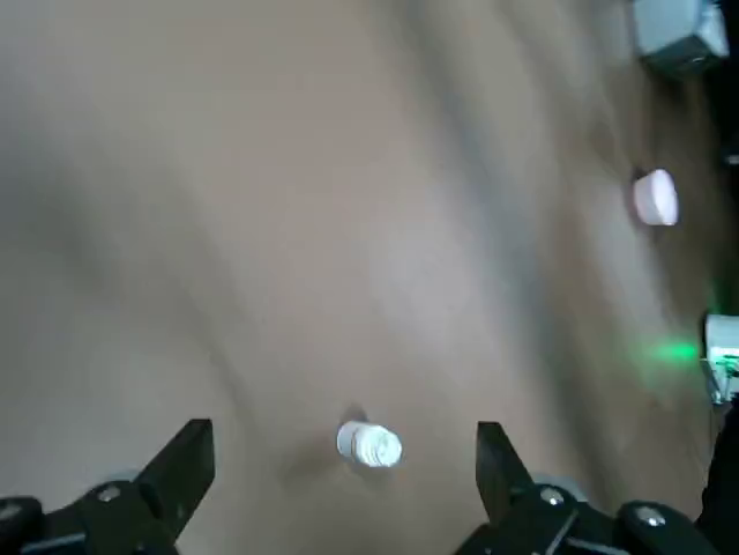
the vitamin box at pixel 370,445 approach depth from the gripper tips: 205 mm
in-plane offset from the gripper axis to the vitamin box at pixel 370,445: 4 mm to the right, 111 mm down
